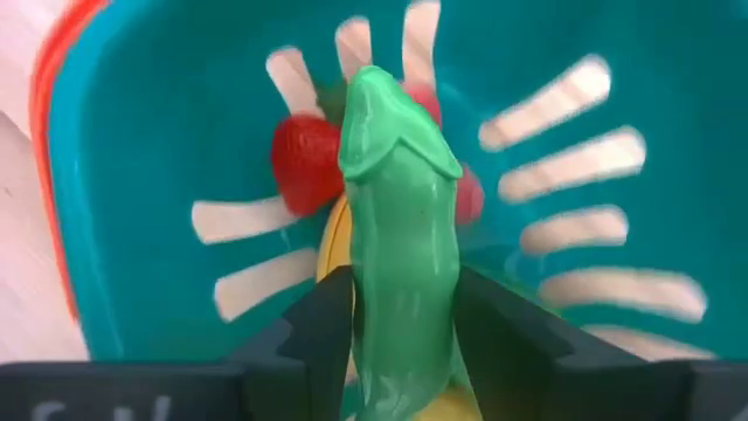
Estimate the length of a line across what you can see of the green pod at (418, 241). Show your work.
True size ≈ 2.7 cm
Opposite edges: (351, 244), (456, 240)
Size in pixels = √((456 - 351)² + (244 - 240)²) = 105 px
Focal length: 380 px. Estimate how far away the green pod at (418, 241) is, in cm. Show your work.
Depth = focal length × true size / size in pixels = 380 × 2.7 / 105 = 9.8 cm
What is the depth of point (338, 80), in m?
0.150
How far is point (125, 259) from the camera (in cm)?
8.9
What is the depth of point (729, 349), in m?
0.114
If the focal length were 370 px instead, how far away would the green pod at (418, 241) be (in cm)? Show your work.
Depth = focal length × true size / size in pixels = 370 × 2.7 / 105 = 9.5 cm
